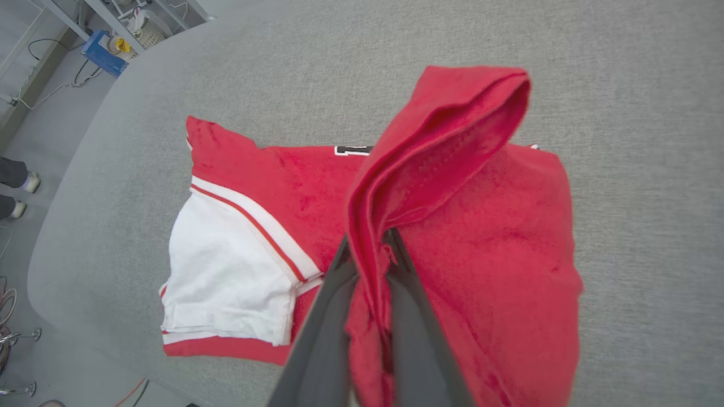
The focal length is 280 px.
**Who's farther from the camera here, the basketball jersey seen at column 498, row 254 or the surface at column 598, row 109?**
The surface at column 598, row 109

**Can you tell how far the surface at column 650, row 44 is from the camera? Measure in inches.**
6.3 in

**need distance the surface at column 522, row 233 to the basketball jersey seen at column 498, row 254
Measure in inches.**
0.6 in

